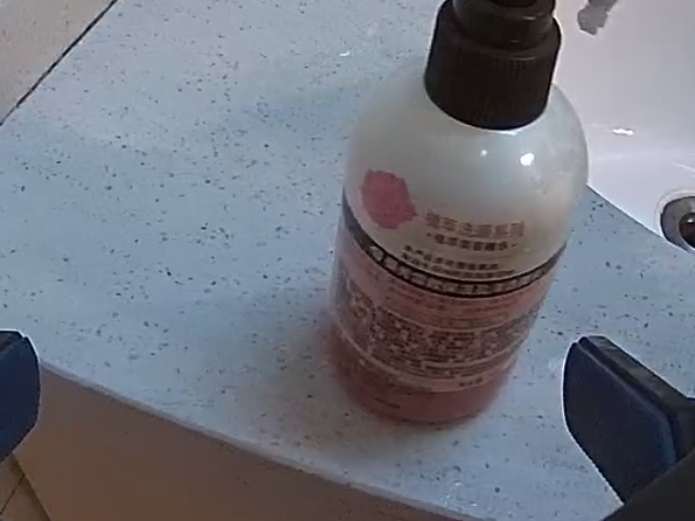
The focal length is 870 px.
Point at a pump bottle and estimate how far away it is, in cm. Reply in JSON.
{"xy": [459, 221], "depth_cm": 18.0}
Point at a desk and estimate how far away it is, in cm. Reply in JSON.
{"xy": [183, 104], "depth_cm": 33.6}
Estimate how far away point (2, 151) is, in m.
0.311
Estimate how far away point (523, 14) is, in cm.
16.8
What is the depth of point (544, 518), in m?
0.218
